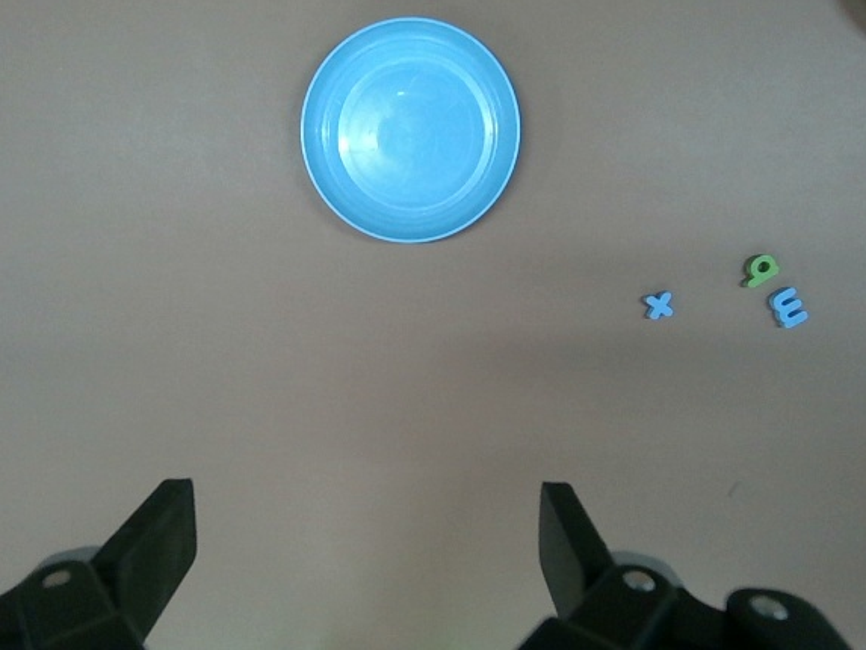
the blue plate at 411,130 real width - 0.199m.
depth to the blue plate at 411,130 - 0.542m.
